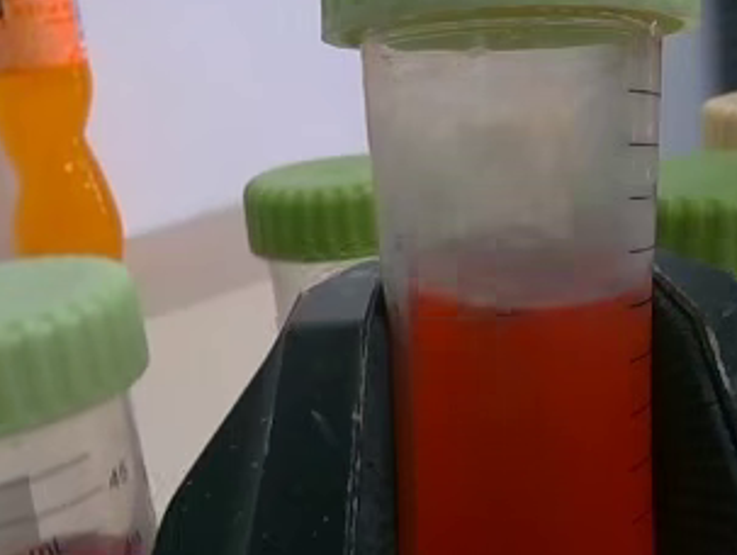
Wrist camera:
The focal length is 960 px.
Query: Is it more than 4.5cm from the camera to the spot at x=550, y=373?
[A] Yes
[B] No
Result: A
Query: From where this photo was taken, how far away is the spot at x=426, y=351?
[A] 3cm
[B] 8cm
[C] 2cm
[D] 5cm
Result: B
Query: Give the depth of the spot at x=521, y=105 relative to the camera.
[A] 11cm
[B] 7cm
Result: B
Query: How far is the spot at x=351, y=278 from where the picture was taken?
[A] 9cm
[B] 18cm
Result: A
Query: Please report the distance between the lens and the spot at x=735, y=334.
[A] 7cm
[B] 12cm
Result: A
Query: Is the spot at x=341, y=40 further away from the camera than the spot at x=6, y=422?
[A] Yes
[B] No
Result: B
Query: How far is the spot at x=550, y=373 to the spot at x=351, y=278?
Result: 2cm
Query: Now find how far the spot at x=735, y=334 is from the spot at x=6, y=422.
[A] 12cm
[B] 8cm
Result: B
